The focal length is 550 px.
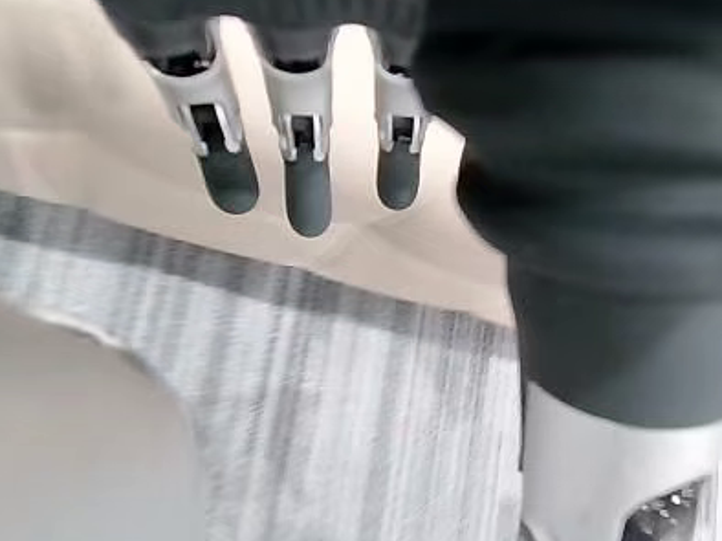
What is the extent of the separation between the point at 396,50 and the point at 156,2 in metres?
0.033

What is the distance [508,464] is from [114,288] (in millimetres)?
513

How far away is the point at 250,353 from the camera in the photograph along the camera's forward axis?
23.63 inches

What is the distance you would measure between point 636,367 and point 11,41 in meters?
0.290

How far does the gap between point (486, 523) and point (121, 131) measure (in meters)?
0.602

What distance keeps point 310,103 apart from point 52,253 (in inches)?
18.86

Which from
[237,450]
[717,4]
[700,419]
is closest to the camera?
[717,4]

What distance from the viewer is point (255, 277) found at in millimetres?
620

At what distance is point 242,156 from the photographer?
0.159 metres

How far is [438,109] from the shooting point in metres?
0.065

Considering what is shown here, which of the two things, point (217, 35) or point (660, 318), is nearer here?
point (660, 318)

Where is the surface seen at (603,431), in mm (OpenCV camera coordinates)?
(34, 22, 73)

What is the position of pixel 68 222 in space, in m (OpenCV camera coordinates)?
(-0.277, -0.043, 0.557)

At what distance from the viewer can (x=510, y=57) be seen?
0.055 meters

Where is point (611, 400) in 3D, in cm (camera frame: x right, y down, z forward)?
(3.3, 1.7, 7.0)

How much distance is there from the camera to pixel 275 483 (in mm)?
579

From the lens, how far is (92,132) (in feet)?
1.044

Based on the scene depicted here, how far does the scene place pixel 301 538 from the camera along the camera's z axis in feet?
1.888

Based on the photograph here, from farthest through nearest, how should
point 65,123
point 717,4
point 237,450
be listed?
point 237,450 → point 65,123 → point 717,4

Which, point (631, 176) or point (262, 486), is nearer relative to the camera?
point (631, 176)

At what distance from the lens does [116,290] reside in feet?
1.837

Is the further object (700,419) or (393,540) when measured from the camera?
(393,540)

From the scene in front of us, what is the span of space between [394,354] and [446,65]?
621 millimetres
